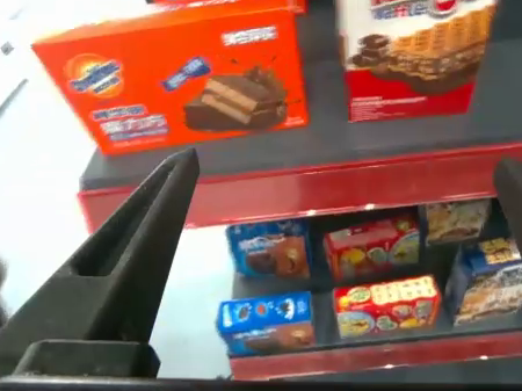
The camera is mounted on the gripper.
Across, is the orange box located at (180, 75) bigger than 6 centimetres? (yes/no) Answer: Yes
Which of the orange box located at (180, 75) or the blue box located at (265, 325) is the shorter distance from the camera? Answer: The orange box
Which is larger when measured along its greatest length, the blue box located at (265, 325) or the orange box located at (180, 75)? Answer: The orange box
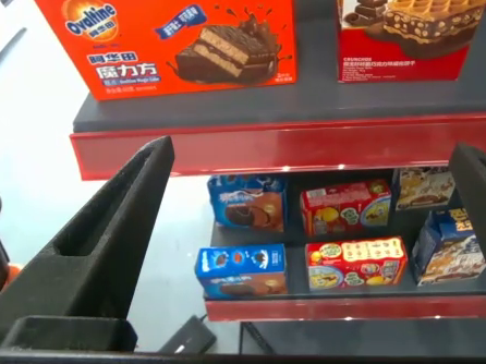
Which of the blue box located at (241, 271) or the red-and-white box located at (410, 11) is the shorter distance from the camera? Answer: The red-and-white box
